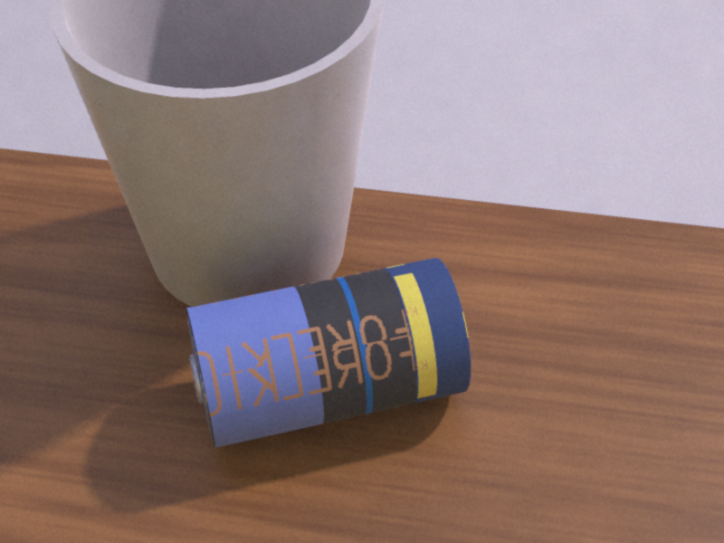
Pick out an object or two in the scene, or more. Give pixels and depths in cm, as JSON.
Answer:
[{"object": "cup", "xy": [232, 150], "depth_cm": 26.9}]

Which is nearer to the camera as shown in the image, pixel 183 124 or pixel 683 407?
pixel 183 124

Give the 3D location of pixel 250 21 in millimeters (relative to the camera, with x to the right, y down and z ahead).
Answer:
(-29, -65, 323)

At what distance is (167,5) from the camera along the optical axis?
31.5cm

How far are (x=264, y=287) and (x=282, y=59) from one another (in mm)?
62

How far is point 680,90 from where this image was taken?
15.13 inches

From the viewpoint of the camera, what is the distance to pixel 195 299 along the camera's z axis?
320mm

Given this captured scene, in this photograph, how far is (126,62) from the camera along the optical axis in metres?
0.312

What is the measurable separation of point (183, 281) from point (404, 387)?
0.069 m

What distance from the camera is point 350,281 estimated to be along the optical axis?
0.288 metres

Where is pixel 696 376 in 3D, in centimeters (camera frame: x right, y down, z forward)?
(8.3, 2.6, 30.7)

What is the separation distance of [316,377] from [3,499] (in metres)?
0.078

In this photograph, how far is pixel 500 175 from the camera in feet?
1.179

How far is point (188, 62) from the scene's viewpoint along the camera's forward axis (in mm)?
327

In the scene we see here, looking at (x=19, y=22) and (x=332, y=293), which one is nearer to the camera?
(x=332, y=293)

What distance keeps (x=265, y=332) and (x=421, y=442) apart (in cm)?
4.8

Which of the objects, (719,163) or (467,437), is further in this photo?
(719,163)

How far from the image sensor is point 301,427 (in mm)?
287
